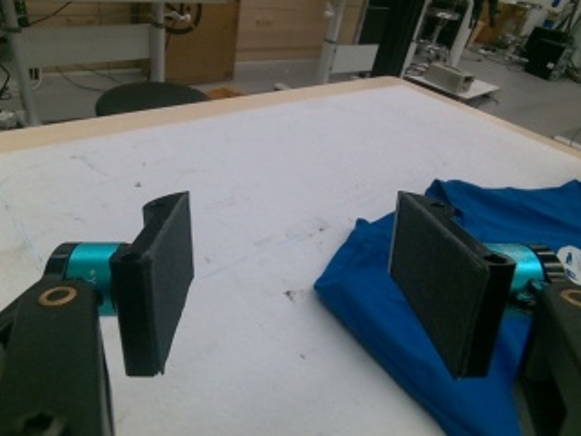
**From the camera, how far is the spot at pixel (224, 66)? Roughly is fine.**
It's 97 in away.

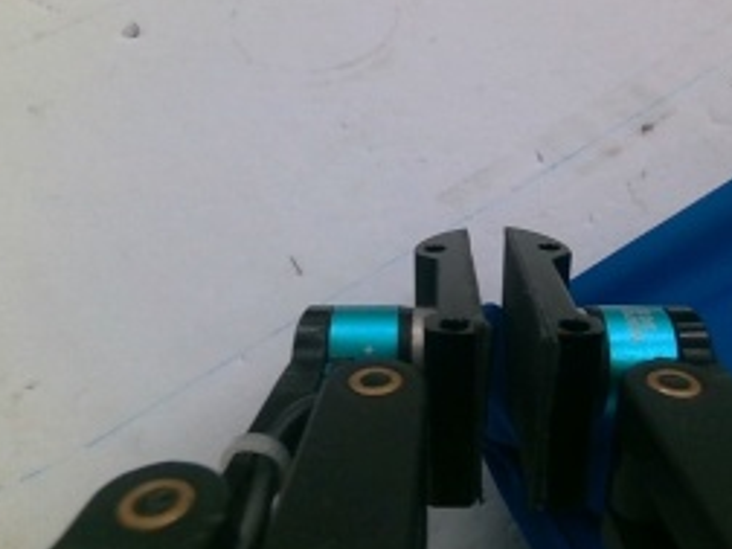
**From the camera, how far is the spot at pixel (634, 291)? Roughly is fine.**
It's 5 in away.

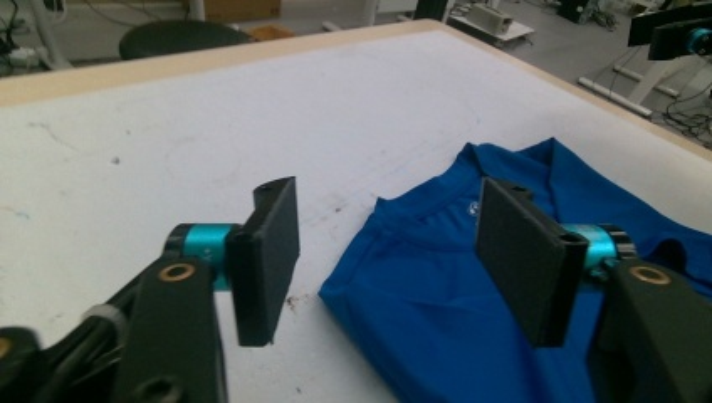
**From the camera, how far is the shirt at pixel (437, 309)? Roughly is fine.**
It's 8 in away.

